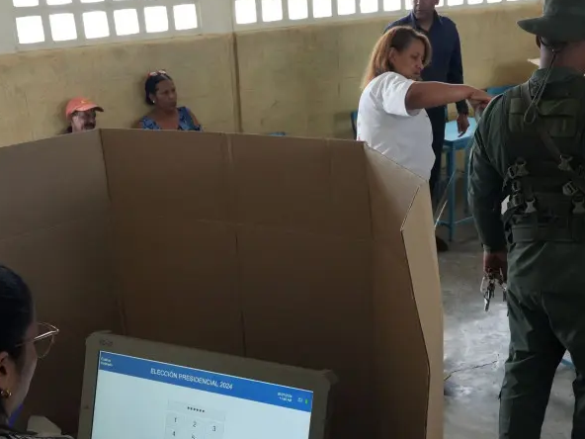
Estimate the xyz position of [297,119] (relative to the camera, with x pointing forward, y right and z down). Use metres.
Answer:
(4.95, 0.04, -0.63)

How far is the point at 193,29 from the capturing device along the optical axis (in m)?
4.48

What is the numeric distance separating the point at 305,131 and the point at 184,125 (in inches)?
45.8

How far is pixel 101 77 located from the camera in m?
4.20

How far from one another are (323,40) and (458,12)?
1.11 metres

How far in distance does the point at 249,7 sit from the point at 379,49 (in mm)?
1915

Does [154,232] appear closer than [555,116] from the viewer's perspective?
Yes

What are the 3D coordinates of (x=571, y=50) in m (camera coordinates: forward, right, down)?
(1.93, 0.69, -0.41)

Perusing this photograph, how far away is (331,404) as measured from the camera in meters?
1.13

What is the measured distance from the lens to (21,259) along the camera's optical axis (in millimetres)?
1422

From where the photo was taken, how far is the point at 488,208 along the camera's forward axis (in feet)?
7.26

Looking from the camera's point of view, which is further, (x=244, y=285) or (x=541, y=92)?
(x=541, y=92)

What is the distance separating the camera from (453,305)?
3787mm

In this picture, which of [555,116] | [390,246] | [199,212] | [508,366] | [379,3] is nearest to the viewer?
[390,246]

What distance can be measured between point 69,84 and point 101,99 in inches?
7.1

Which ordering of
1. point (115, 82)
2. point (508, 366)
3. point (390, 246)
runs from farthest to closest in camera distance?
point (115, 82) > point (508, 366) > point (390, 246)

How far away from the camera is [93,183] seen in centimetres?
150

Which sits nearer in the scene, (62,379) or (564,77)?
(62,379)

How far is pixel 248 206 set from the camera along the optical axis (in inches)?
54.1

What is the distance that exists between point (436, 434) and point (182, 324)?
0.76m

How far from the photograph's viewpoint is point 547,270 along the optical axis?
2.00 meters

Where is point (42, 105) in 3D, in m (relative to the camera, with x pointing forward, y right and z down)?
(4.08, -1.28, -0.58)

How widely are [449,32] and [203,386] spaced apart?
3.61 m
